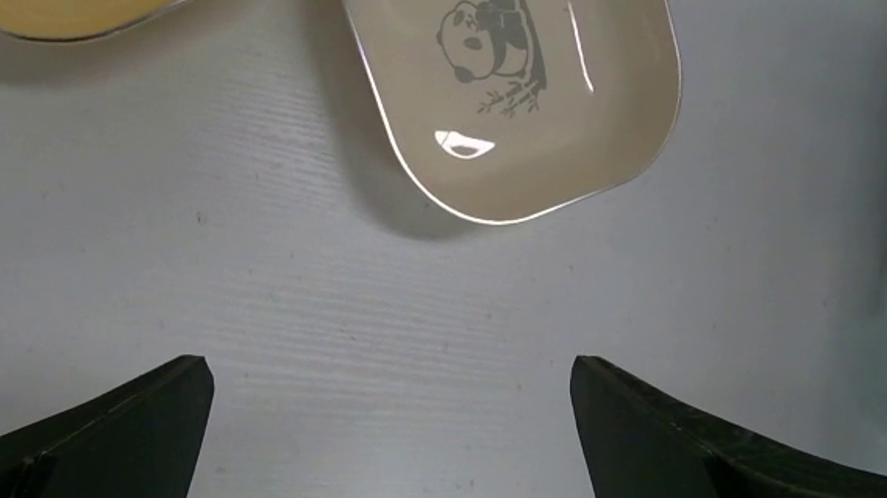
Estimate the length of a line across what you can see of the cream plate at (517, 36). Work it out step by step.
Physical size ≈ 14.2 cm
Edge pixels: (367, 71), (678, 71)
Size in the image = 678 − 367 = 311 px
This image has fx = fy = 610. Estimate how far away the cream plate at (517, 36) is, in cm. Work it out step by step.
Depth = focal length × physical size / size in the image = 610 × 14.2 / 311 = 27.9 cm
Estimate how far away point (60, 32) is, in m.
0.208
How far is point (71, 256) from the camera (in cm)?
22.9
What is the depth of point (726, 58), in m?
0.330
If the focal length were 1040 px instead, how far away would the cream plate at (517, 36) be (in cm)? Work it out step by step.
Depth = focal length × physical size / size in the image = 1040 × 14.2 / 311 = 47.5 cm
